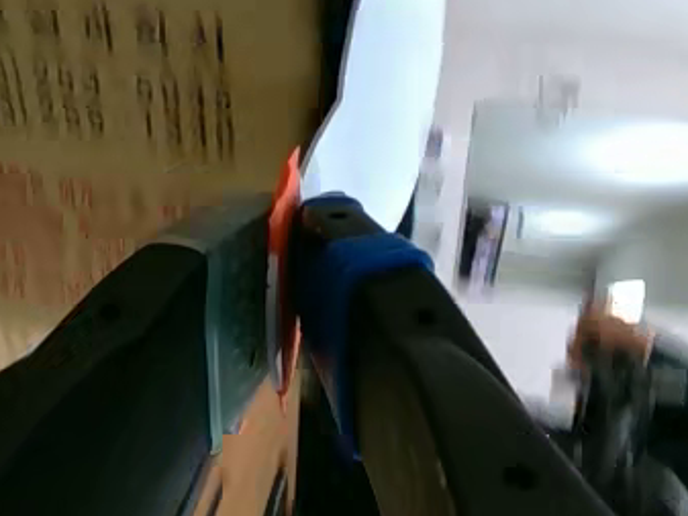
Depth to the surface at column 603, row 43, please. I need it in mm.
Around 2311 millimeters.

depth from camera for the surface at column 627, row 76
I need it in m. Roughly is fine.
2.39 meters or so.

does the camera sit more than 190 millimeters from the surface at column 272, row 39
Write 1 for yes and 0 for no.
0

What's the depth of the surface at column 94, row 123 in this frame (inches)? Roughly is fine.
Around 6 inches.

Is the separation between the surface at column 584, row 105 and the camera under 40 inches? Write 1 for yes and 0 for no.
0

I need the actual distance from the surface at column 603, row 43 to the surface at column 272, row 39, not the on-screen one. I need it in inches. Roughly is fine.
Estimated: 94 inches.

